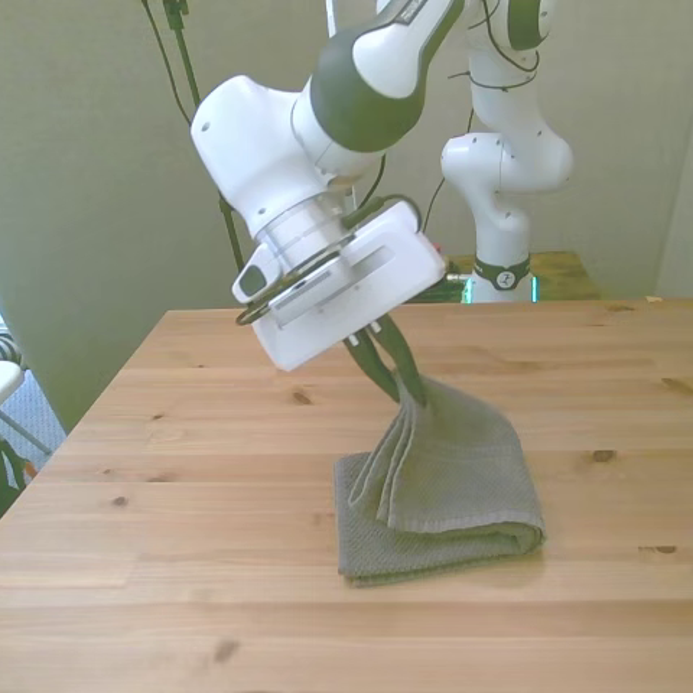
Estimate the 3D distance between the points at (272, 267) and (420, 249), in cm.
13.9
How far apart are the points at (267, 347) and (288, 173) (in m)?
0.172
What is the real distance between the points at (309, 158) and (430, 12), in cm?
18.0
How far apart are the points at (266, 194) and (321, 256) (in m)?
0.072
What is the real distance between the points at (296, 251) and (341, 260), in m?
0.043
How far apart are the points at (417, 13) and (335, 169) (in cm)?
16.0
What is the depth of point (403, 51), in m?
0.493
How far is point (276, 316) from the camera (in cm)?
56.9
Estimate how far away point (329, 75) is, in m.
0.468
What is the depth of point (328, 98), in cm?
47.3
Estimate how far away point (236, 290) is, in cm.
55.1
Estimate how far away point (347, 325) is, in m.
0.553
